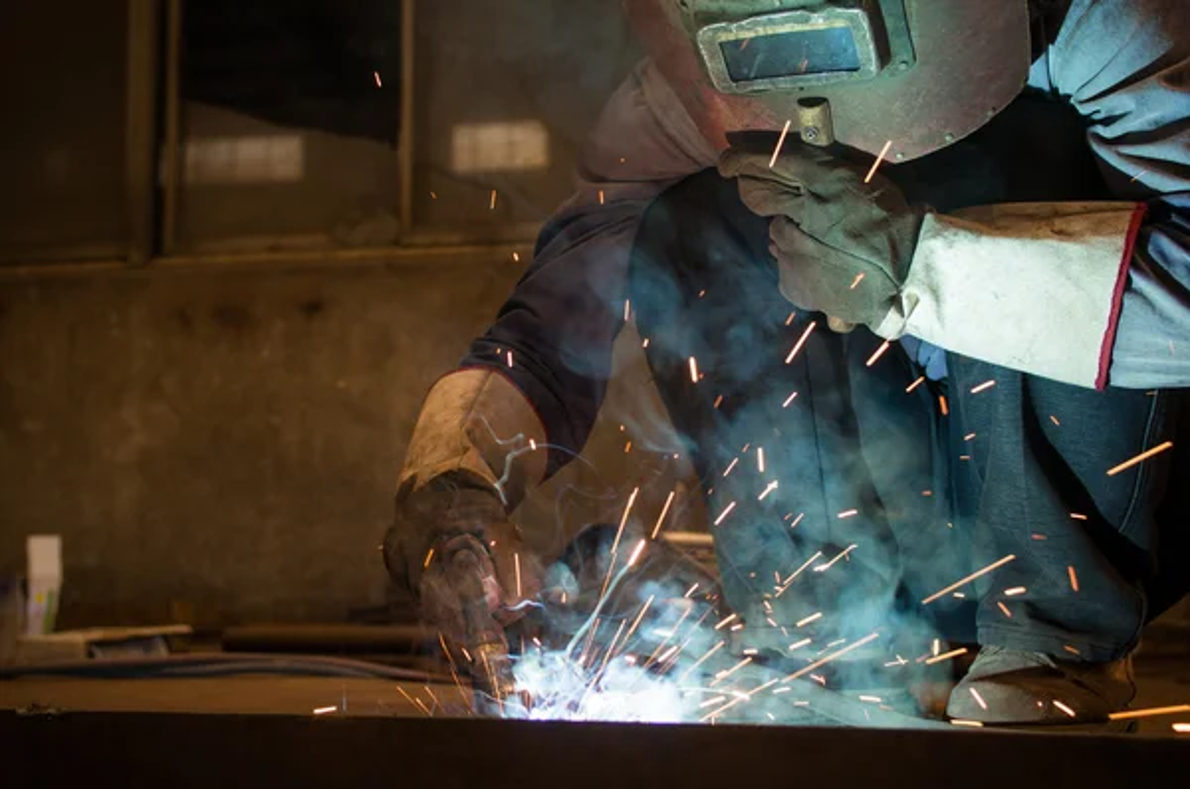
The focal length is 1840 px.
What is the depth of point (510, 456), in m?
1.785
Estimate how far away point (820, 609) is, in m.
1.714
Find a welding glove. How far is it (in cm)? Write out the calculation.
Pixel: (947, 266)
Edge pixels: (720, 171), (1117, 310)
Apparent span = √((1117 − 720)² + (310 − 171)²) = 421 px
Real span ≈ 34.7 cm
Depth = focal length × real span / apparent span = 1840 × 34.7 / 421 = 151.7 cm
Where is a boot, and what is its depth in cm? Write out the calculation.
Pixel: (1040, 688)
Edge pixels: (951, 692), (1135, 686)
Apparent span = √((1135 − 951)² + (692 − 686)²) = 184 px
Real span ≈ 15.5 cm
Depth = focal length × real span / apparent span = 1840 × 15.5 / 184 = 155.0 cm
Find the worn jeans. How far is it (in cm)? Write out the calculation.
Pixel: (901, 460)
Edge pixels: (631, 302), (1171, 603)
Apparent span = √((1171 − 631)² + (603 − 302)²) = 618 px
Real span ≈ 57.4 cm
Depth = focal length × real span / apparent span = 1840 × 57.4 / 618 = 170.9 cm
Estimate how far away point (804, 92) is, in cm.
155.7
